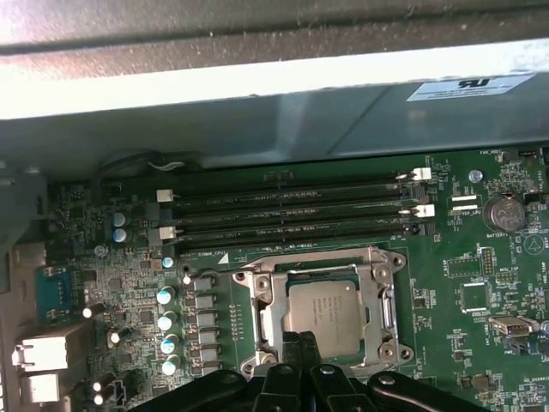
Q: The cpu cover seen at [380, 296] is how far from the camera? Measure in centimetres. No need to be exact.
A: About 20 centimetres from the camera.
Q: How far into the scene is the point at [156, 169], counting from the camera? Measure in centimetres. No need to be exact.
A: Somewhere near 19 centimetres.
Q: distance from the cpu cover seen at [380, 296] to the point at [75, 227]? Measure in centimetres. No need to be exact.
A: I'd say 19 centimetres.
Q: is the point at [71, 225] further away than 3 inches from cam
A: Yes
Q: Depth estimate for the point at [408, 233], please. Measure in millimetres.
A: Its depth is about 197 millimetres.
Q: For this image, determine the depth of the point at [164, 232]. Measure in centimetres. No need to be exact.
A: Maybe 18 centimetres.
